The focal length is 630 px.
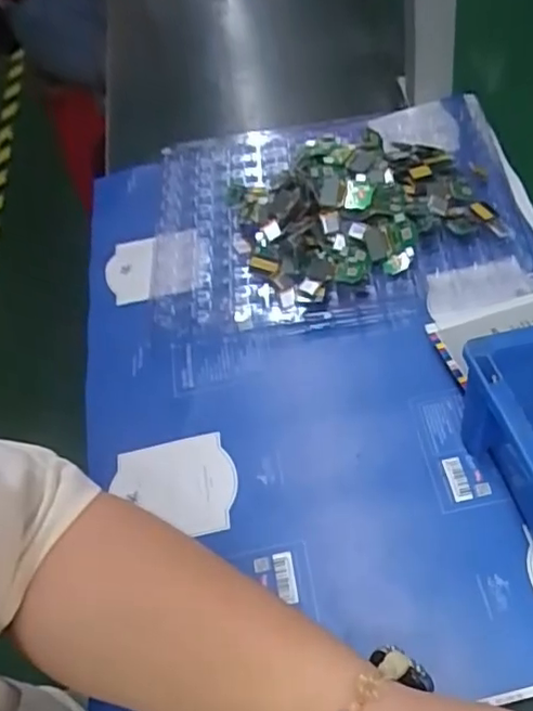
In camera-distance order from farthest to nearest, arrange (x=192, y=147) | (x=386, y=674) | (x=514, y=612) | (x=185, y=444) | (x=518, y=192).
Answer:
(x=192, y=147) → (x=518, y=192) → (x=185, y=444) → (x=514, y=612) → (x=386, y=674)

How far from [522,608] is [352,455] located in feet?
0.469

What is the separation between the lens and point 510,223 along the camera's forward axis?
1.695 ft

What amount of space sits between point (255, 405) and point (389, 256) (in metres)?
0.160

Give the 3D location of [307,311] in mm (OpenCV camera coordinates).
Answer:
(34, -27, 492)

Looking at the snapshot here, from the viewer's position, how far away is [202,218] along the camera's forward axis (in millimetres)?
601

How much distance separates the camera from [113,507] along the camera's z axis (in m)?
0.340

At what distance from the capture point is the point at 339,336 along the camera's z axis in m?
0.485

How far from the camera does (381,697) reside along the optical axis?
0.232 m

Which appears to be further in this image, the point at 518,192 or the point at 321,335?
the point at 518,192

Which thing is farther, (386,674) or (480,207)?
(480,207)

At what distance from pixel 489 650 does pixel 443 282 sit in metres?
0.290

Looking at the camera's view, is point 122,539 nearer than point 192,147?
Yes

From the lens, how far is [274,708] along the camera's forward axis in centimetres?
23.7

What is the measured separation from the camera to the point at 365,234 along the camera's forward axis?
0.512 metres

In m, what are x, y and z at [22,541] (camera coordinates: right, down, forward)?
(-0.112, 0.089, 0.305)

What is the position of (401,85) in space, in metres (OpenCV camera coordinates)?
(0.148, -0.265, 0.739)

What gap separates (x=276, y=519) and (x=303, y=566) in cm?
3.8

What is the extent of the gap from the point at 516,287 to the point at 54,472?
13.37 inches

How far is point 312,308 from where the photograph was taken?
49.2 cm

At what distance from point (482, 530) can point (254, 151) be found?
431 mm

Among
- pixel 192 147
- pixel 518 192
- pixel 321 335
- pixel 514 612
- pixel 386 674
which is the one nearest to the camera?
pixel 386 674

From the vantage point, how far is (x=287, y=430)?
0.428 m
